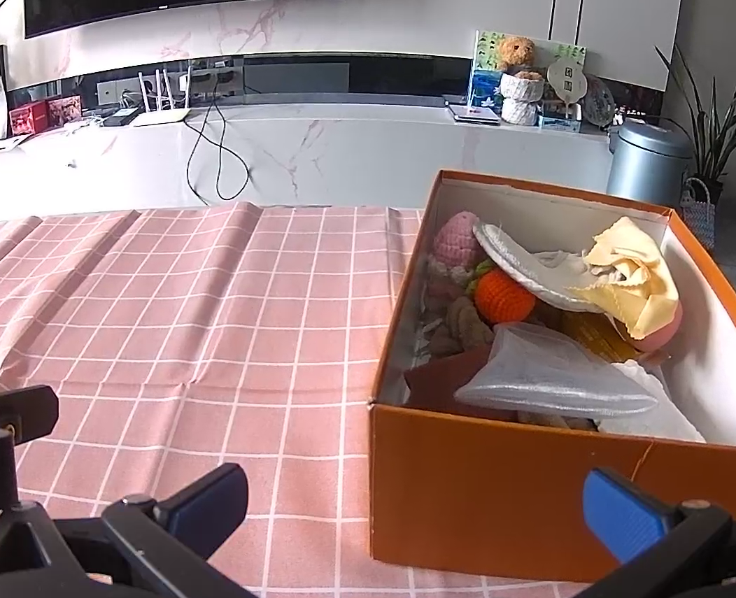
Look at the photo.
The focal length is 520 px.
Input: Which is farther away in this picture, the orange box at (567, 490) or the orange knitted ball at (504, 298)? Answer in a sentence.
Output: Comparing how far the orange box at (567, 490) and the orange knitted ball at (504, 298) are from the camera, the farther is the orange knitted ball.
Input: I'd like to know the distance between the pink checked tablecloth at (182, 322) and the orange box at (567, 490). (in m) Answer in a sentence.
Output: The distance from the pink checked tablecloth at (182, 322) to the orange box at (567, 490) is 0.35 meters.
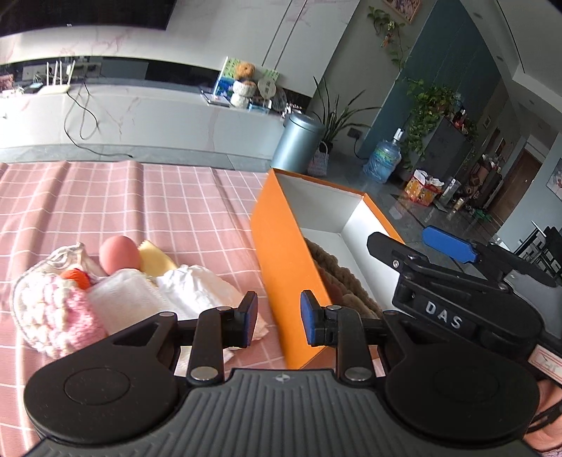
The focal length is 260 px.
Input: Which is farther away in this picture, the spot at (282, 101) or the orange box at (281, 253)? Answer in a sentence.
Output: Comparing how far the spot at (282, 101) and the orange box at (281, 253) are from the camera, the farther is the spot at (282, 101).
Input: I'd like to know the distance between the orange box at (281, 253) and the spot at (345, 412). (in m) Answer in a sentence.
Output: The distance from the orange box at (281, 253) to the spot at (345, 412) is 0.29 meters.
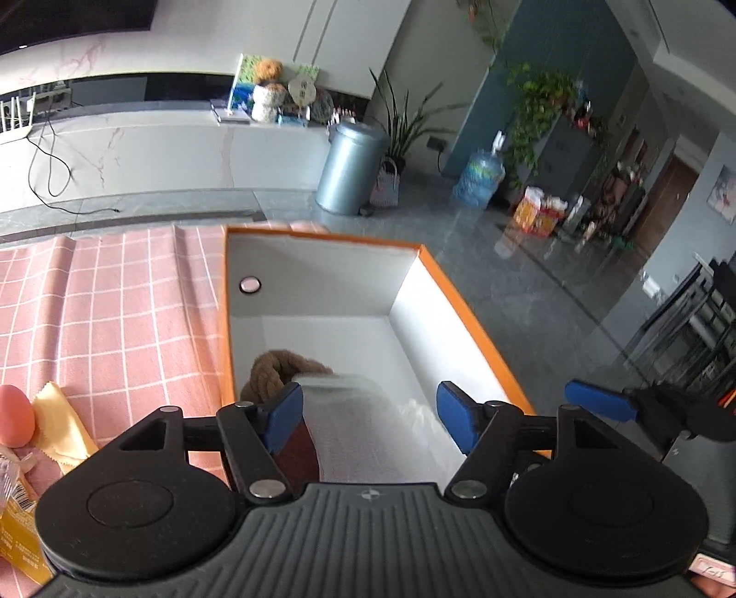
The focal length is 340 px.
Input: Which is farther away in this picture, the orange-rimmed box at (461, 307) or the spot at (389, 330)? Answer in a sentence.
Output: Comparing how far the orange-rimmed box at (461, 307) and the spot at (389, 330) are from the camera, the farther is the spot at (389, 330).
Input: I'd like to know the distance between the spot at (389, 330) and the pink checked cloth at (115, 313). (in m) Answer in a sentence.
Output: The distance from the spot at (389, 330) to the pink checked cloth at (115, 313) is 0.32 meters.
